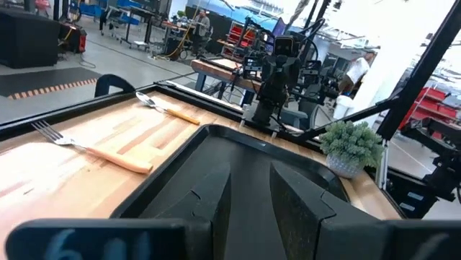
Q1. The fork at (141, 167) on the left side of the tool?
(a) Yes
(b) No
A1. a

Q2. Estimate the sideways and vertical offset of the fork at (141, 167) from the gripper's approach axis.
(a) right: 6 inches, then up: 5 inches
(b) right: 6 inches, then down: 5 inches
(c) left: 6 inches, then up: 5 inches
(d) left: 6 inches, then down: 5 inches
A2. d

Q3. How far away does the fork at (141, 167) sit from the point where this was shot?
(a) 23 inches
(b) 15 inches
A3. b

